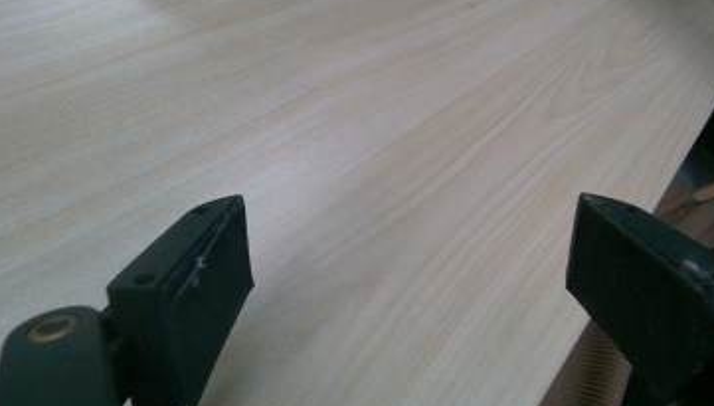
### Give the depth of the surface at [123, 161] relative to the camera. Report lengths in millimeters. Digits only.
142

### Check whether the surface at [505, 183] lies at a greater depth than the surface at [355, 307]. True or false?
true

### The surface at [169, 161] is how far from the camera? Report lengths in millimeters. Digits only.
147

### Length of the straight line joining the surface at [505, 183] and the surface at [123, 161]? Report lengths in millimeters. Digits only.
153

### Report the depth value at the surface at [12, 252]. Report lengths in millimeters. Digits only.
121

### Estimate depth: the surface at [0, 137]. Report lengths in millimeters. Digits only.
133

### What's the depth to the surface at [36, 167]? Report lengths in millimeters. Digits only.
133

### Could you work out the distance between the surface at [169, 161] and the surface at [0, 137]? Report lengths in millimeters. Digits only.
48

